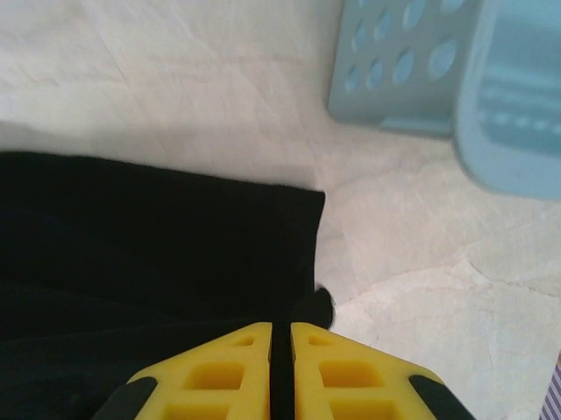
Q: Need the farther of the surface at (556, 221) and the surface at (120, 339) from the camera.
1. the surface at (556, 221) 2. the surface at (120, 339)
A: 1.
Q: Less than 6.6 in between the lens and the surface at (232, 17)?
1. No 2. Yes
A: 2.
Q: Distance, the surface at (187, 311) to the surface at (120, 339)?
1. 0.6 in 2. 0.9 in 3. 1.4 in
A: 3.
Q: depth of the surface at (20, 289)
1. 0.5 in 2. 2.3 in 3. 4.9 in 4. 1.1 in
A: 3.
